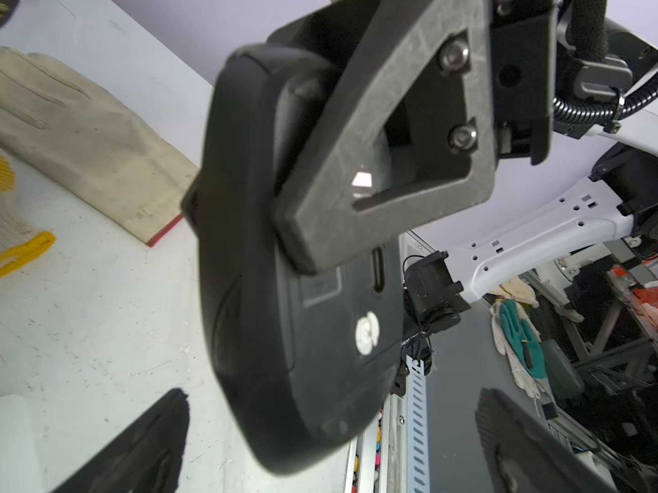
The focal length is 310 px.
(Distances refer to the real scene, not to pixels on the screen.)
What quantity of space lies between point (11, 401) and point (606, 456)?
3.430ft

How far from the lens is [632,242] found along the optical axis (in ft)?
1.130

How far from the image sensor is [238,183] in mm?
60

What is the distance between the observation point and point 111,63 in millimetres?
456

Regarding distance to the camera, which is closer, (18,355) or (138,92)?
(18,355)

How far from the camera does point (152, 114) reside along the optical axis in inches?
17.75

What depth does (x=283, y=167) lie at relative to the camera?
61 millimetres

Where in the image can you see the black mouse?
[287,294]

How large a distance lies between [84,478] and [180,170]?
1.298ft

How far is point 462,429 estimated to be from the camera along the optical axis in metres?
0.493

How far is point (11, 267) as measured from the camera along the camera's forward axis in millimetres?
261

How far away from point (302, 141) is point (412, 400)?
47.8 centimetres

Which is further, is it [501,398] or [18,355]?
[18,355]

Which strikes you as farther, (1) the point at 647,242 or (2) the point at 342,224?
(1) the point at 647,242

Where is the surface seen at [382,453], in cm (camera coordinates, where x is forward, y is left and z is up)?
(38.7, -6.7, -23.7)

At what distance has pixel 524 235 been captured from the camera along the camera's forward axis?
1.212 feet

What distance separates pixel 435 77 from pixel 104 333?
0.321m

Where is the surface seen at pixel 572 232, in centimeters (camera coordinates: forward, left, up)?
(34.0, -27.7, 1.5)
